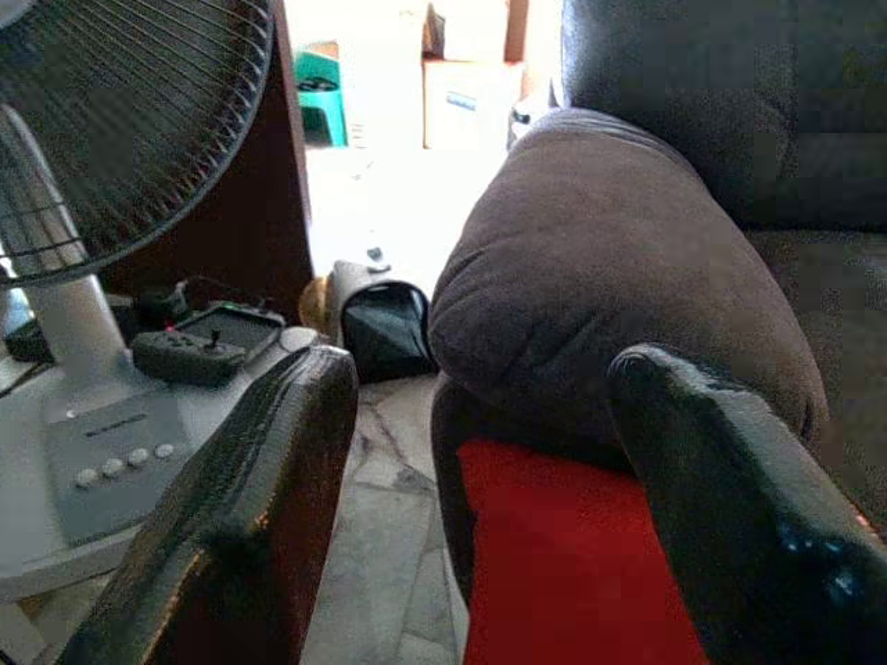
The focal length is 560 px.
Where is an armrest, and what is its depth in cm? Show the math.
Position in the image: (611, 263)
Edges: (468, 221), (823, 394)
Span in pixels = √((823 − 468)² + (394 − 221)²) = 395 px
Actual span ≈ 26.3 cm
Depth = focal length × actual span ÷ span in pixels = 560 × 26.3 ÷ 395 = 37.3 cm
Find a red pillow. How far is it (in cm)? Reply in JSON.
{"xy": [582, 582], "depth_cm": 32.0}
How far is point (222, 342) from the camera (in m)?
0.54
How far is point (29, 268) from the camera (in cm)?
33.6
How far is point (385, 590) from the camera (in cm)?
79.1
